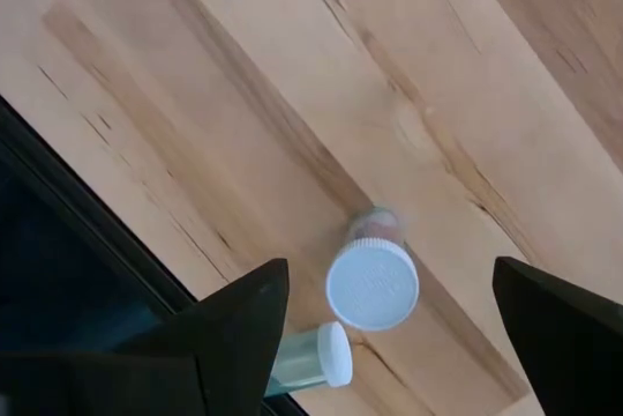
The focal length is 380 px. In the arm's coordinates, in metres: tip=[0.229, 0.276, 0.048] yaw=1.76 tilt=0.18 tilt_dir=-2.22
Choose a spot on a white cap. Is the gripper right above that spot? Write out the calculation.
White cap: at (372, 288)
Spot straight below the gripper: (397, 271)
Gap right in the picture ≈ -0.008 m
Gap up in the picture ≈ -0.004 m
Picture right, in the arm's axes = (cos(yaw), sin(yaw)) = (cos(1.76), sin(1.76)) = (-0.188, 0.982)
Picture up, in the arm's axes = (-sin(yaw), cos(yaw)) = (-0.982, -0.188)
Move = gap right * picture right + gap up * picture up = -0.008 * (-0.188, 0.982) + (-0.004) * (-0.982, -0.188) = (0.005, -0.007) m
Target = tip + move = (0.229, 0.276) + (0.005, -0.007) = (0.234, 0.269) m
Distance to move = sqrt(0.005^2 + (-0.007)^2) = 0.009 m
Lined up (within 0.02 m)? 0.009 < 0.02, so yes
